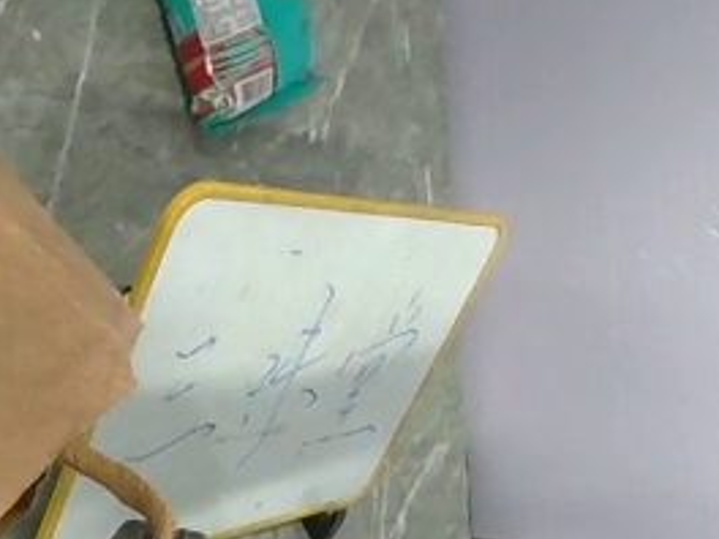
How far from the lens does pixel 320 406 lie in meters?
0.606

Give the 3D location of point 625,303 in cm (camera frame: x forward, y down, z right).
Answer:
(89.1, 3.0, 21.0)

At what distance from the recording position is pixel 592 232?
35.62 inches

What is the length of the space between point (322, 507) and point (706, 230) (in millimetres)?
379

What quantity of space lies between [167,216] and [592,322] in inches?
21.53

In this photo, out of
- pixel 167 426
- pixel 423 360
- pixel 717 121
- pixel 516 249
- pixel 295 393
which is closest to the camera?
pixel 167 426

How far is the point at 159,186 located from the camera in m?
0.620

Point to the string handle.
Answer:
[121,480]

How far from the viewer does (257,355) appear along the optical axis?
1.736 ft

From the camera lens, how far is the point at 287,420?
1.917 feet

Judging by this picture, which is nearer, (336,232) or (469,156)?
(336,232)

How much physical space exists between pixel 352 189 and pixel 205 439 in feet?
1.010

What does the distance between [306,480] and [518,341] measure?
348 millimetres

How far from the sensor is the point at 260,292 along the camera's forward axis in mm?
501

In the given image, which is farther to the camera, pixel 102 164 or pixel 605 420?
pixel 605 420

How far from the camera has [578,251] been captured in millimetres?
910

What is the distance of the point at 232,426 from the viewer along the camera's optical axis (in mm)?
544

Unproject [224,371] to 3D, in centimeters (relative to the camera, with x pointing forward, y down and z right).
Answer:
(51.2, 4.9, -6.5)
